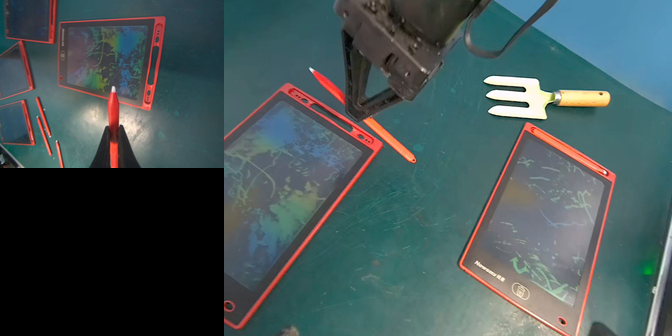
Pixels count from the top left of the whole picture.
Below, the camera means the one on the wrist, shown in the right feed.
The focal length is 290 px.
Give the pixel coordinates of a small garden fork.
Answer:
[526, 98]

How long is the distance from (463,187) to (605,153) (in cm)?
22.7

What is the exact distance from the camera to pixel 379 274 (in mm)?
286

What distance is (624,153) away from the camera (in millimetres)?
429

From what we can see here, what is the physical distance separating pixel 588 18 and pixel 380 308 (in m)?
0.523

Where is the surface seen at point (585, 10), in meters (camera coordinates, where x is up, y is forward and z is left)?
(0.247, 0.486, -0.232)

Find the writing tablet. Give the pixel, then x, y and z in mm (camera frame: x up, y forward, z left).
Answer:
(247,200), at (-31, 286, 203)

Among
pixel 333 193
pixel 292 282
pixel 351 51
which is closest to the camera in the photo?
pixel 351 51

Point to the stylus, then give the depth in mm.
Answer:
(389,139), 350 mm

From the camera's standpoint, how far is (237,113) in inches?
12.69

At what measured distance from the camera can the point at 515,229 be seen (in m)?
0.338

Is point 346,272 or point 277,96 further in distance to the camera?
point 277,96

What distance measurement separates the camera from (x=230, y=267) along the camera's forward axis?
25.9cm

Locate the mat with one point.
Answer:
[393, 243]

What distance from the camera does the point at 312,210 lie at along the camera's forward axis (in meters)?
0.296

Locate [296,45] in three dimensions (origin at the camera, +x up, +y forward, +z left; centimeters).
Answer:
(15.3, 37.9, 20.3)

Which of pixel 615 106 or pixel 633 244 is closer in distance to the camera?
pixel 633 244

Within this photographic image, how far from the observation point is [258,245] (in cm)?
27.2

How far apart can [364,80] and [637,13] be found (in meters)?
0.469

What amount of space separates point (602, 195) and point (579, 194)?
3.6 centimetres

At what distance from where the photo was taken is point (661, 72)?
49.4 centimetres
